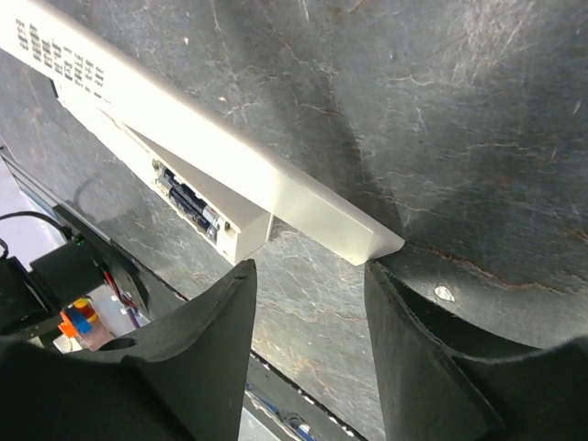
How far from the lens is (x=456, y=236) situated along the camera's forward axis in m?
0.117

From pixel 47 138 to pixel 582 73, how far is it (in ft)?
1.422

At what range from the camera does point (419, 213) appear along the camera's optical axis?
122mm

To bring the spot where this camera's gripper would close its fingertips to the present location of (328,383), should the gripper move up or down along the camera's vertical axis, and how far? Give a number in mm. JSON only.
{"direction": "down", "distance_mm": 80}

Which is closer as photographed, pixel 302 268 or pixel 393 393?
pixel 393 393

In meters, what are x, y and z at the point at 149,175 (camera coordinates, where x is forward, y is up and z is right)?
(0.197, 0.022, -0.070)

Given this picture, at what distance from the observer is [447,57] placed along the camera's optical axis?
92 millimetres

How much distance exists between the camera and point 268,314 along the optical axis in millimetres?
243

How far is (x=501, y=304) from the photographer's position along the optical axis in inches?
4.63

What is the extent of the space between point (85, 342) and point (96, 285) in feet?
1.336

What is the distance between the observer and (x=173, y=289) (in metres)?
0.362

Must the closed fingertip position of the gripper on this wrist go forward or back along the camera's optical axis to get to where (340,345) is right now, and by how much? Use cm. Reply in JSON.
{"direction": "forward", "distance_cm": 5.1}

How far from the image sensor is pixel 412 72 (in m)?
0.100

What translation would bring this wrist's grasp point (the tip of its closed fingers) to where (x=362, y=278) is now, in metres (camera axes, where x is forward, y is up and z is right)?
(0.010, -0.006, 0.022)

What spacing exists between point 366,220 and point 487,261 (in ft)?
0.125

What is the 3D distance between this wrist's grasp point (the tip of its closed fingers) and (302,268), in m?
0.038

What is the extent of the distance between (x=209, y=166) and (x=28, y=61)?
0.057 metres

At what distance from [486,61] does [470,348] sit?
0.205 feet

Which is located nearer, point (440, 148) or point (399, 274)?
point (440, 148)

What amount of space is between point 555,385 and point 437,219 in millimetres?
85

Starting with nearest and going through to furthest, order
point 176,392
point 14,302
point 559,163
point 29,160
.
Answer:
point 176,392 < point 559,163 < point 14,302 < point 29,160

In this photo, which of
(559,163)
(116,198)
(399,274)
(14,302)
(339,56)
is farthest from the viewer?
(14,302)

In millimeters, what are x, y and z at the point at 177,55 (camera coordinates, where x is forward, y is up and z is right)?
(168, 69, -48)

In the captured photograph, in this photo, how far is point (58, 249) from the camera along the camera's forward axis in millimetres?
452

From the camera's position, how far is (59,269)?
1.430ft

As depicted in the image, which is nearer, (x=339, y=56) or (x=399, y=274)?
(x=339, y=56)

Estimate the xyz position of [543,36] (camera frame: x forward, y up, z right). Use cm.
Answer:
(7.7, 3.7, 5.0)
